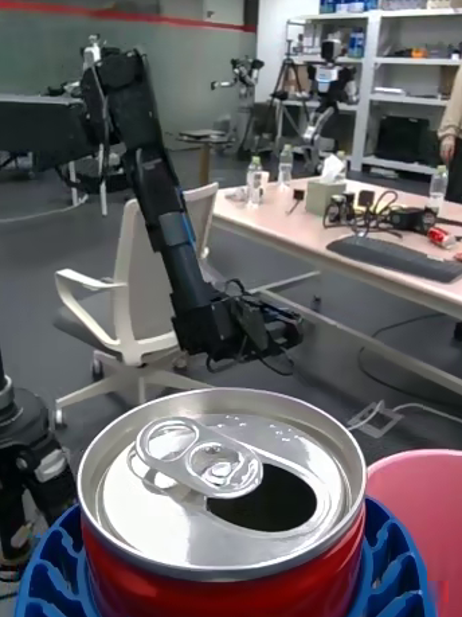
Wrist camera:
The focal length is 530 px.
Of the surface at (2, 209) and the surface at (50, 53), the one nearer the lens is the surface at (2, 209).
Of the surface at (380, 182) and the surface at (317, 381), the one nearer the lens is the surface at (317, 381).
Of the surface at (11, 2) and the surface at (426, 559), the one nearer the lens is the surface at (426, 559).
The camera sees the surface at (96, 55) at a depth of 17.5 ft.
